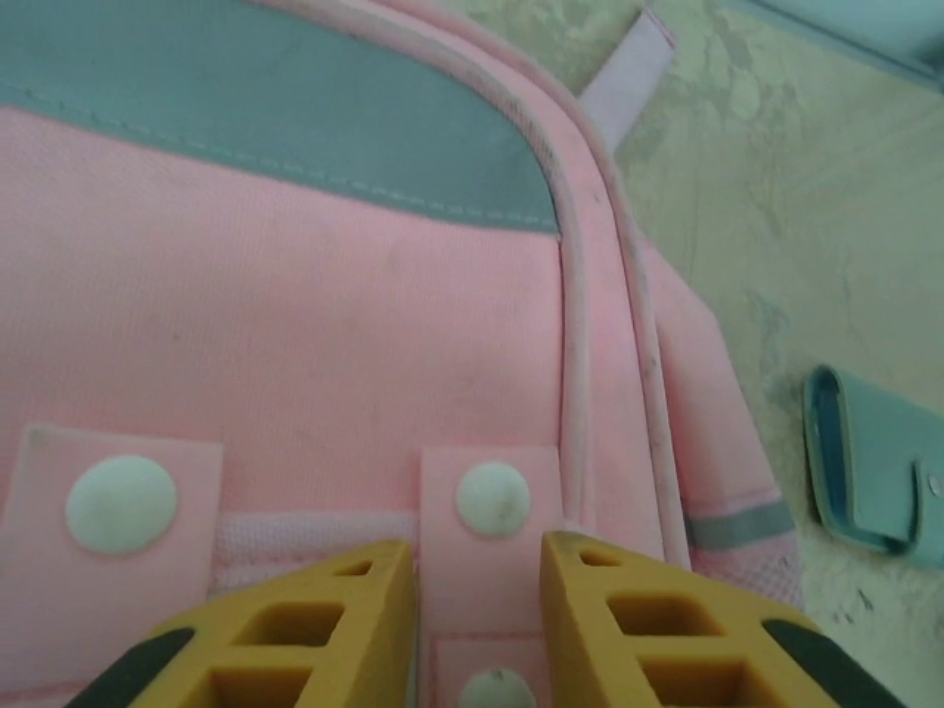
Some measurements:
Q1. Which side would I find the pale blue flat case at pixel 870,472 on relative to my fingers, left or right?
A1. Right.

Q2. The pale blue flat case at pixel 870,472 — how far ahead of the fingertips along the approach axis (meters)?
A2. ~0.132 m.

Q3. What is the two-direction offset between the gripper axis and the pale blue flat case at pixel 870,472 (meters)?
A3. 0.175 m to the right, 0.085 m down.

